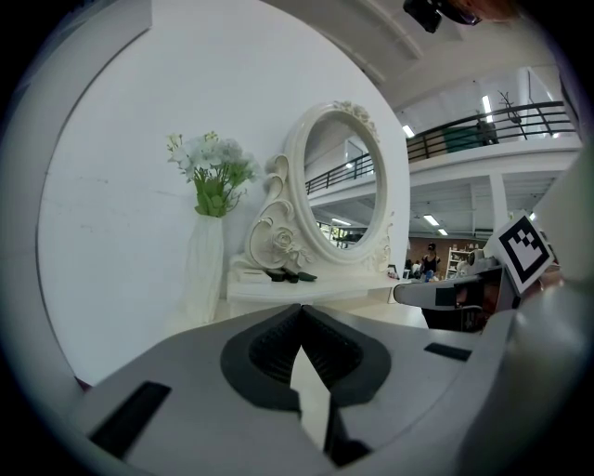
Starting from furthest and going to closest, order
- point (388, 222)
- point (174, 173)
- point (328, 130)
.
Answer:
point (388, 222)
point (328, 130)
point (174, 173)

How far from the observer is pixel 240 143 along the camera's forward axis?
0.343m

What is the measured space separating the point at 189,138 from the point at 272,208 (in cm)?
31.2

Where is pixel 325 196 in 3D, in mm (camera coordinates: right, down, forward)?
(103, -157, 529)

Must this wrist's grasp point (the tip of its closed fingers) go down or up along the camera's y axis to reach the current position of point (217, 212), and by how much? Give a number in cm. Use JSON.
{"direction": "up", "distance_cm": 9.7}

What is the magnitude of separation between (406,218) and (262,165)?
3.068ft

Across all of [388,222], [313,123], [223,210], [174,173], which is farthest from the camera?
[388,222]

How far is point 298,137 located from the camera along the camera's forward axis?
1.183ft

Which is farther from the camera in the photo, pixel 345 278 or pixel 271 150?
pixel 345 278

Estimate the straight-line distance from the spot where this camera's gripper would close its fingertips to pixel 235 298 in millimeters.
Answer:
156

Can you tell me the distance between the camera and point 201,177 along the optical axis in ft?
0.623

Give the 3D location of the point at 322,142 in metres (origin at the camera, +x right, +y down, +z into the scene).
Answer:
(0.093, -0.369, 0.485)

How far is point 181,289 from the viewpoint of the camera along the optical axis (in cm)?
29.0

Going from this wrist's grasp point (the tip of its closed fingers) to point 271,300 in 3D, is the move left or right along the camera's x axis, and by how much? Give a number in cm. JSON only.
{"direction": "left", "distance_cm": 5.5}

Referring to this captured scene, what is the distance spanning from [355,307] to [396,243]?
0.539m

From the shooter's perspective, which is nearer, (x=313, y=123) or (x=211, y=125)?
(x=211, y=125)

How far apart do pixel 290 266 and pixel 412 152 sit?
4411 mm

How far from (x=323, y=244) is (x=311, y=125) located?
1.242 ft

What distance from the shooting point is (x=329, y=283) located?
379mm

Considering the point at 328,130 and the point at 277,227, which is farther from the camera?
the point at 328,130

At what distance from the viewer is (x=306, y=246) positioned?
40.8cm

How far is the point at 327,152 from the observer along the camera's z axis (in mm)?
511

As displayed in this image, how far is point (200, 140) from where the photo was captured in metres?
0.163

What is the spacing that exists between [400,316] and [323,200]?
1.616 ft

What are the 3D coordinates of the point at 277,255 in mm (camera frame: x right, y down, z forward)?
(-55, 48, 365)

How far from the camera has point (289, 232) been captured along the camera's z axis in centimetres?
36.4

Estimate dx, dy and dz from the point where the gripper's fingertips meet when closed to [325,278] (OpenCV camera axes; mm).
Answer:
(76, 79, 321)
